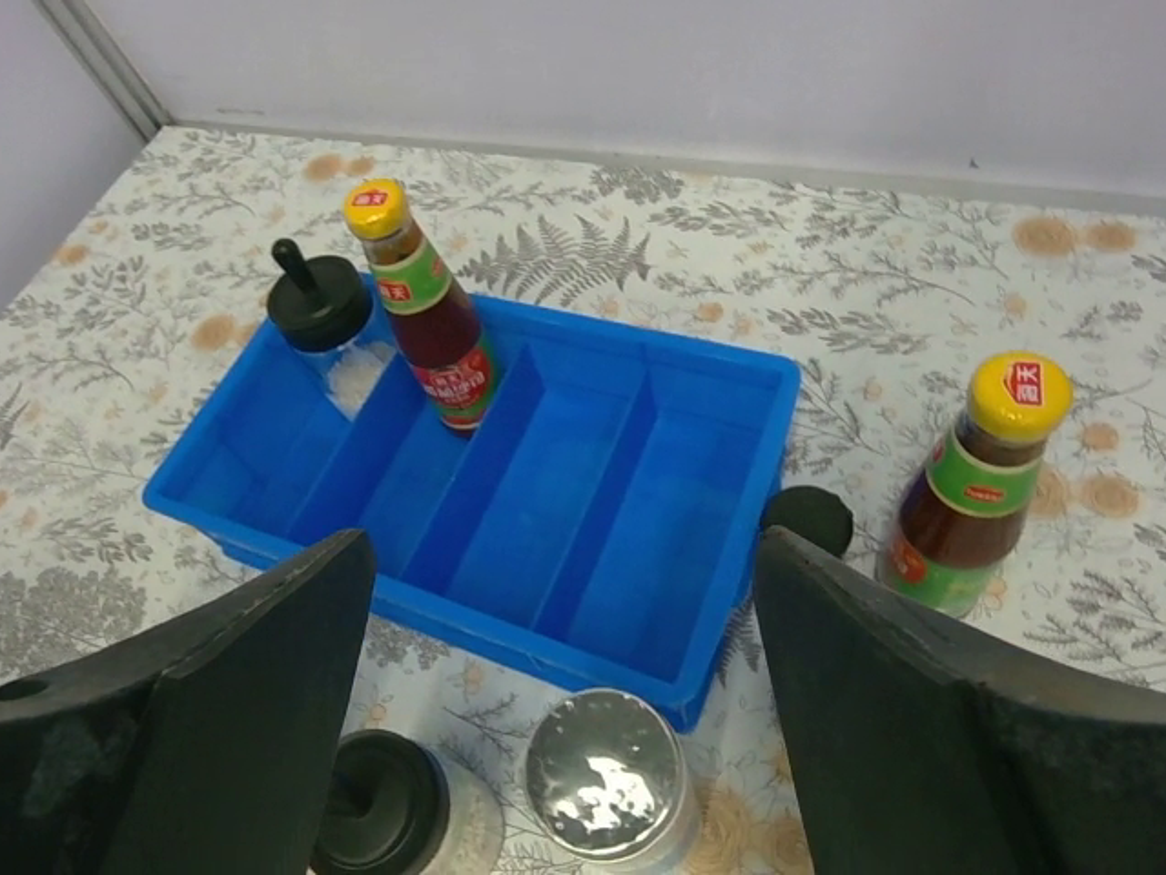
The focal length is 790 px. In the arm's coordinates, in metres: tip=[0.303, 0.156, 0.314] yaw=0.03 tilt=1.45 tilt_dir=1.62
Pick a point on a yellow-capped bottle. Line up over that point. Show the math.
Yellow-capped bottle: at (977, 482)
Where the gripper would land: (657, 735)
Gap right in the picture ≈ 0.132 m
Gap up in the picture ≈ 0.089 m
Picture right, in the arm's axes = (cos(yaw), sin(yaw)) = (cos(0.03), sin(0.03)) = (1.000, 0.030)
Picture up, in the arm's axes = (-sin(yaw), cos(yaw)) = (-0.030, 1.000)
Move = gap right × picture right + gap up × picture up = 0.132 × (1.000, 0.030) + 0.089 × (-0.030, 1.000) = (0.129, 0.093) m
New position = tip + move = (0.303, 0.156) + (0.129, 0.093) = (0.432, 0.249) m
Length of the move = √(0.129² + 0.093²) = 0.159 m
Lined up before the move (within 0.02 m)? 0.159 ≥ 0.02, so no
